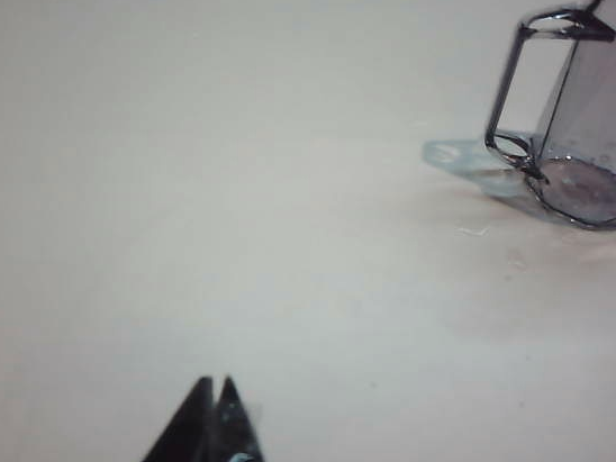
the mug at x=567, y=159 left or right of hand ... right
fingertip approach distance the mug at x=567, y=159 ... 179 mm
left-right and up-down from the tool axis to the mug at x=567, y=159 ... right: 164 mm, down: 34 mm
